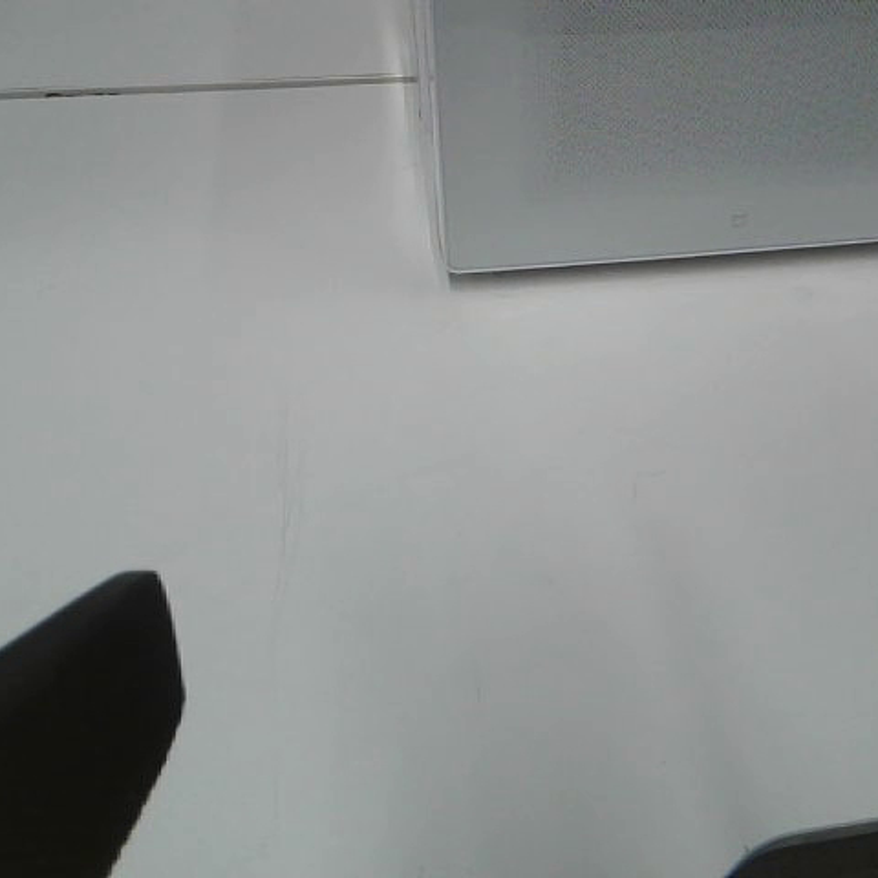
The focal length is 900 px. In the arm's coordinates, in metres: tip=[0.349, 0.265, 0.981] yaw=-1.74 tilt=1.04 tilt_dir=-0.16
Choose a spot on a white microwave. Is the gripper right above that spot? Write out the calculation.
White microwave: at (595, 128)
Where the gripper would land: below the image
Offset right in the image: about 0.028 m
Offset up in the image: about 0.354 m
Image right, in the arm's axes = (cos(yaw), sin(yaw)) = (cos(-1.74), sin(-1.74)) = (-0.168, -0.986)
Image up, in the arm's axes = (-sin(yaw), cos(yaw)) = (0.986, -0.168)
Move = offset right * image right + offset up * image up = 0.028 * (-0.168, -0.986) + 0.354 * (0.986, -0.168) = (0.344, -0.087) m
Target = tip + move = (0.349, 0.265) + (0.344, -0.087) = (0.693, 0.178) m
Length of the move = sqrt(0.344^2 + (-0.087)^2) = 0.355 m
Lined up (within 0.02 m)? 0.355 >= 0.02, so no
